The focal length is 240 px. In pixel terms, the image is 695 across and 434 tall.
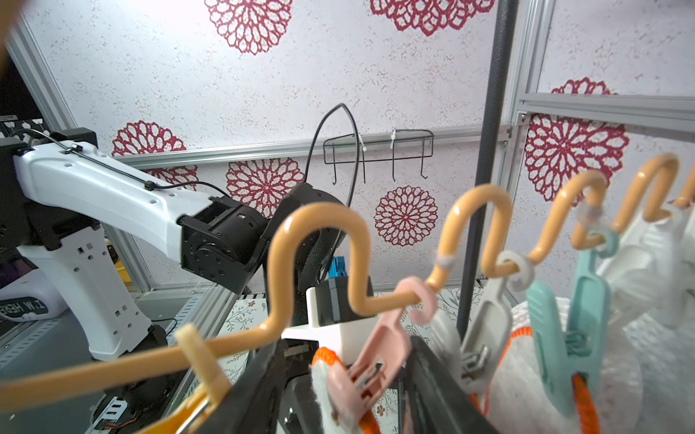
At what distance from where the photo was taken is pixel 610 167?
0.371m

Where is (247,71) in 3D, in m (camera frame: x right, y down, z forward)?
(-0.212, -0.286, 0.528)

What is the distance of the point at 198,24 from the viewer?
1.623ft

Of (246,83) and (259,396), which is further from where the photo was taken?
(246,83)

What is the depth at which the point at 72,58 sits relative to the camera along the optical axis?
52.3 cm

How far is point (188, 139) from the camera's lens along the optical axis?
23.16 inches

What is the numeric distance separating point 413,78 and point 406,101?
0.146 feet

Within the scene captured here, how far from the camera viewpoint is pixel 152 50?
0.515m

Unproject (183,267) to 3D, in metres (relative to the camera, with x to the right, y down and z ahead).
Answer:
(-0.163, 0.051, 0.245)

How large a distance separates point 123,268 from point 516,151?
1.145 meters

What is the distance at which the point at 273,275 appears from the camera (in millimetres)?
71

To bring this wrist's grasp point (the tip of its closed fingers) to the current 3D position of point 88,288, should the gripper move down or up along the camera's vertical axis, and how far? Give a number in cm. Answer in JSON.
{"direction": "down", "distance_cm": 4.5}

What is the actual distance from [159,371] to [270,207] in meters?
0.615

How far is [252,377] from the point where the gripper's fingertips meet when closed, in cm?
4.1

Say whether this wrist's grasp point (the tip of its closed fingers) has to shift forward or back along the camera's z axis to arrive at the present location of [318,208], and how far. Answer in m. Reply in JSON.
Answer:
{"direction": "back", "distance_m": 0.024}

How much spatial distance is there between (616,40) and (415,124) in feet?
1.042

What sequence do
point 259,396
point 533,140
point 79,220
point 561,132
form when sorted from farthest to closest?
point 533,140 → point 561,132 → point 79,220 → point 259,396

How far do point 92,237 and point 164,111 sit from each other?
1.134ft

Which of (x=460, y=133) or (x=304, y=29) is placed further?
(x=460, y=133)

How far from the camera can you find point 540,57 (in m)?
0.483

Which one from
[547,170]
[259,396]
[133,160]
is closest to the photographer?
[259,396]

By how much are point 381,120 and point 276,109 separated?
24.3cm

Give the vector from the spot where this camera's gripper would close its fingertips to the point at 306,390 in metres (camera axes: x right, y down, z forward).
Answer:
(-0.029, 0.070, 0.081)

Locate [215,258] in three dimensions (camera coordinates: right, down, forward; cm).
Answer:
(-12.6, 4.2, 23.7)

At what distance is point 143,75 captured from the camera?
0.533m

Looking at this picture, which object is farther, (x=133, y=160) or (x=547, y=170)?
(x=133, y=160)

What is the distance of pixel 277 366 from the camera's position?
0.075 metres
